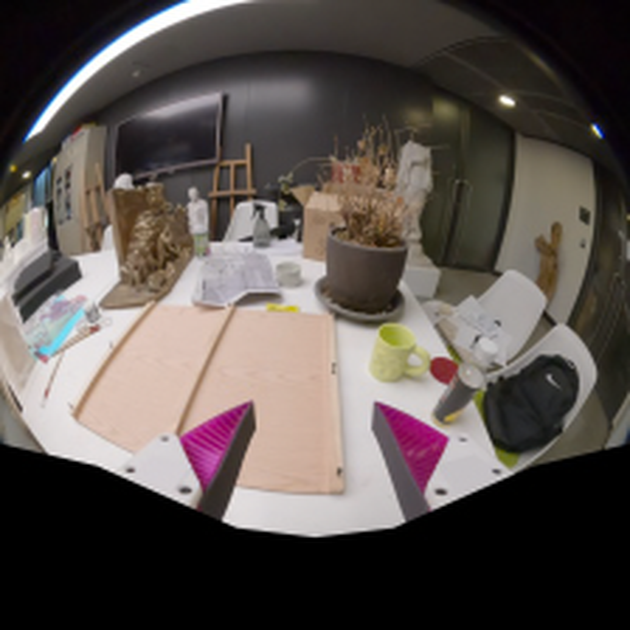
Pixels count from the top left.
Is point [307, 291] at a shallower depth than point [397, 122]? Yes or no? yes
Point to a grey pot. [367, 274]
